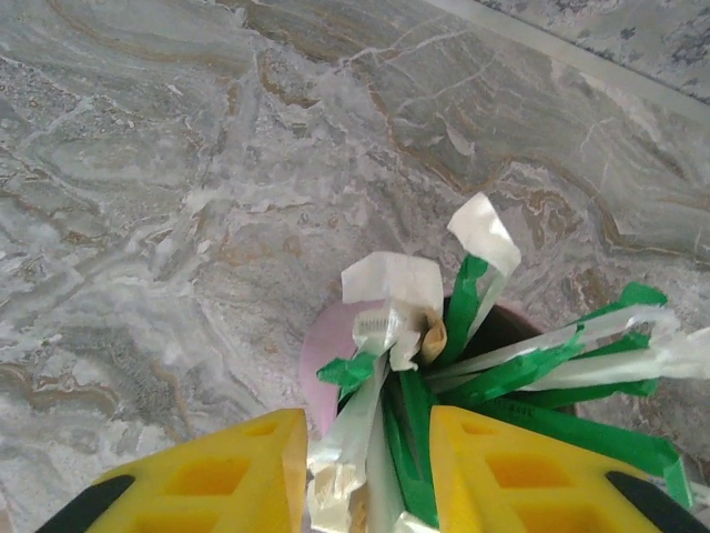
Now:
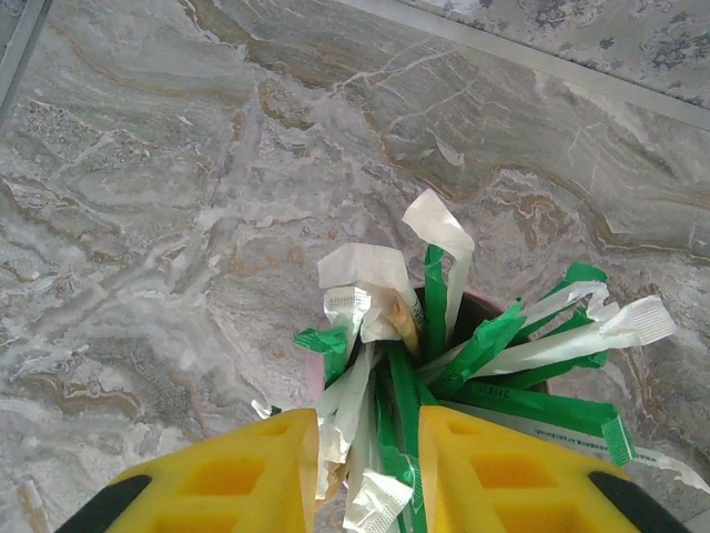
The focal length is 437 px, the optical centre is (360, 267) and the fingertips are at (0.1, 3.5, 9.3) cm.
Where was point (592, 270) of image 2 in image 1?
[649, 291]
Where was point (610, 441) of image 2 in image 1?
[672, 483]
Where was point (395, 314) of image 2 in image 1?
[436, 340]
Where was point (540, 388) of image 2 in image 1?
[569, 409]
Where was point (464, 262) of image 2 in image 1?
[508, 277]
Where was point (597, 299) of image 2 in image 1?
[664, 328]
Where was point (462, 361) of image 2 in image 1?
[489, 380]
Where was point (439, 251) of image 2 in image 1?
[482, 264]
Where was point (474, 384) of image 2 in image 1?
[492, 400]
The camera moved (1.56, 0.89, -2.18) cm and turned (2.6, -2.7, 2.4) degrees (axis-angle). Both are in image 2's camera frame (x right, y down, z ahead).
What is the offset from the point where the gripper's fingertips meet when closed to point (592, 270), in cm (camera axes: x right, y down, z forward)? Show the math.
In image 1: (649, 291)
Lens distortion: small
With the camera's turn undone = (649, 291) rotated by (-2.6, 2.7, -2.4) degrees = (682, 299)
Disparity in x = 682 - 592 = 90 px
Pixels from centre = 682 - 360 = 322 px
Depth = (focal length * move right - pixels from centre * move ahead) / disparity = (437 * 1.56 - 322 * (-2.18)) / 90 = (681.72 - (-701.96)) / 90 = 1383.68 / 90 = 15.4 cm
Right of the camera = (x - centre x) * depth / focal length = (592 - 360) * 15.4 / 437 = 8.2 cm
Down from the camera = (y - centre y) * depth / focal length = (270 - 267) * 15.4 / 437 = 0.1 cm
Offset = (right, down, depth) - fingertips = (8.2, 0.1, 15.4) - (0.1, 3.5, 9.3) = (8.1, -3.4, 6.1) cm
Is that point where the fingertips would close? no
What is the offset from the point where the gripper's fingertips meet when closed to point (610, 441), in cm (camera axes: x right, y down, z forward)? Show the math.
In image 1: (672, 483)
Lens distortion: small
With the camera's turn undone = (672, 483) rotated by (-2.6, 2.7, -2.4) degrees = (722, 502)
Disparity in x = 722 - 610 = 112 px
Pixels from centre = 722 - 360 = 362 px
Depth = (focal length * move right - pixels from centre * move ahead) / disparity = (437 * 1.56 - 362 * (-2.18)) / 112 = (681.72 - (-789.16)) / 112 = 1470.88 / 112 = 13.1 cm
Right of the camera = (x - centre x) * depth / focal length = (610 - 360) * 13.1 / 437 = 7.5 cm
Down from the camera = (y - centre y) * depth / focal length = (441 - 267) * 13.1 / 437 = 5.2 cm
Offset = (right, down, depth) - fingertips = (7.5, 5.2, 13.1) - (0.1, 3.5, 9.3) = (7.4, 1.7, 3.8) cm
Is that point where the fingertips would close? no
